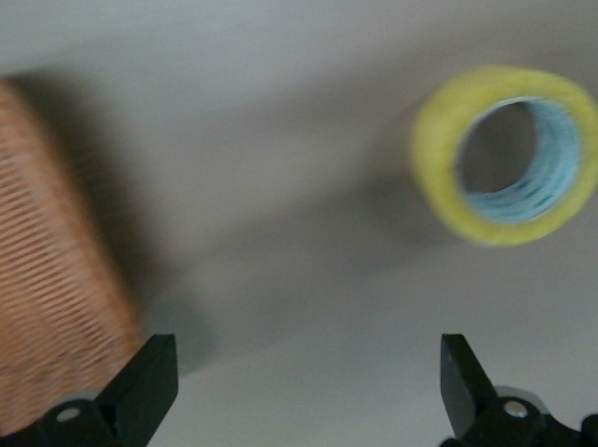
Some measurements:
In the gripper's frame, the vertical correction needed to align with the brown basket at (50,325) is 6 cm down.
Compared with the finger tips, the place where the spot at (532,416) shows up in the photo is lower.
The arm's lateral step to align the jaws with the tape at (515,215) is 13 cm to the right.
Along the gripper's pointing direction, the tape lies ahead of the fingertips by 13 cm.
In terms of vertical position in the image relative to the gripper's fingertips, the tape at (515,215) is further up.
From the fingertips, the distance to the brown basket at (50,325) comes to 26 cm.
